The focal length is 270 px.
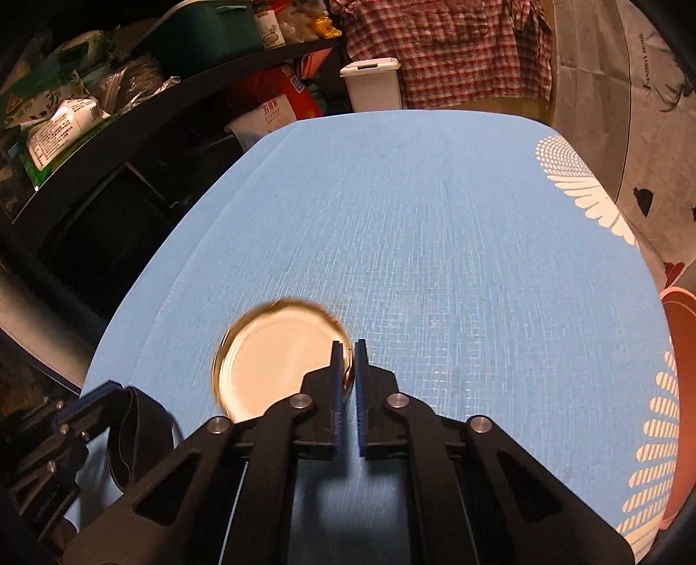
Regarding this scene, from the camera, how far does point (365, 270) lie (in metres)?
0.162

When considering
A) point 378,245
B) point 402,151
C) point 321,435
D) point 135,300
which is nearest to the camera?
point 321,435

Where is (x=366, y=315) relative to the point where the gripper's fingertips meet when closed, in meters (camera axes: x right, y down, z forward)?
(0.009, -0.020, 0.014)

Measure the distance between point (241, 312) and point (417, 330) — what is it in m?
0.107

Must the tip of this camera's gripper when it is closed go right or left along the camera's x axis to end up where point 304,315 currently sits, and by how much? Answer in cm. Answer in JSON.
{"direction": "left", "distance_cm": 2.5}

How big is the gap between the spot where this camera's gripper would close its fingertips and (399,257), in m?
0.070

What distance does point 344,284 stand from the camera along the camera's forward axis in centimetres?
15.8

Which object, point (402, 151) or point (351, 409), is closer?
point (351, 409)

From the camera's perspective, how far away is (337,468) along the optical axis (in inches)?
3.83

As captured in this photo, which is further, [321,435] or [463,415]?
[463,415]

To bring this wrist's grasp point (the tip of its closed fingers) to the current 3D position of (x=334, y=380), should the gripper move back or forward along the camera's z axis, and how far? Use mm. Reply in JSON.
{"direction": "back", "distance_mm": 37}

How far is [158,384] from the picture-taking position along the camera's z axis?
138mm

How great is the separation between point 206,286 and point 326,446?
0.162 metres

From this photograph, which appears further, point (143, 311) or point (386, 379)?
point (143, 311)

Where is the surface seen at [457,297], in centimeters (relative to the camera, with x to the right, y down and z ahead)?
(6.0, 0.7, 13.7)

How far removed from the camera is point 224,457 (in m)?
0.055

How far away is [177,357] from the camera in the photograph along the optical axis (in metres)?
0.149

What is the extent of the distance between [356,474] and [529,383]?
3.54 inches

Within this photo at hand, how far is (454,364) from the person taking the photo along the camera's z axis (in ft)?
0.380

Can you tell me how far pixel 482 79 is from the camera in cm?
69.1

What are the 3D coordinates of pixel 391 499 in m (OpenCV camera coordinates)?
(0.018, 0.090, 0.084)

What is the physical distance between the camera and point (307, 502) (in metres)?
0.088

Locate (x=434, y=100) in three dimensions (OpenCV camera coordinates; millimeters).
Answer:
(342, -726, 827)

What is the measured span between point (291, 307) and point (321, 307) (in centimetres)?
1.8

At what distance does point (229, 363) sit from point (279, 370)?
3.2 cm

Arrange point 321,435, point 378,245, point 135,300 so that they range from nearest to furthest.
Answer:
point 321,435
point 378,245
point 135,300

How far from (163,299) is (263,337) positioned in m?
0.117
